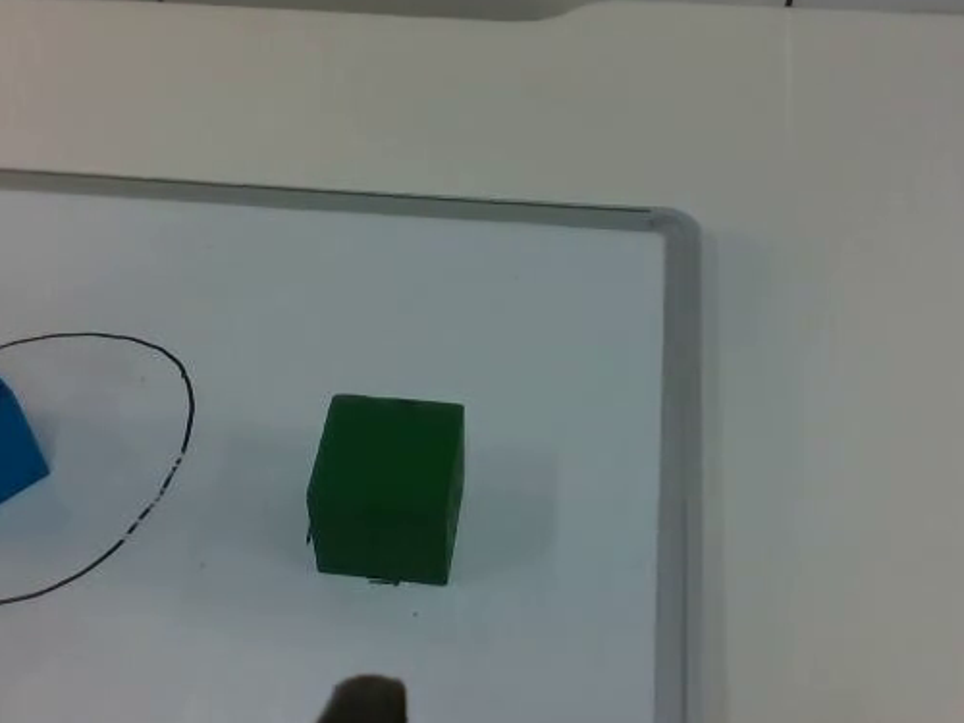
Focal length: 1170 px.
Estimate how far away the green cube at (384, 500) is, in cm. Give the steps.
True size: about 6.7 cm
Edges: (378, 580), (393, 398)
Size in the image = sqrt((393 - 378)^2 + (580 - 398)^2) = 183 px
Depth = focal length * true size / size in the image = 1170 * 6.7 / 183 = 42.8 cm
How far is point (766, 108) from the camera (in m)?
0.628
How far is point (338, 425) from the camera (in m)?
0.412
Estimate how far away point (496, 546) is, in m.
0.440
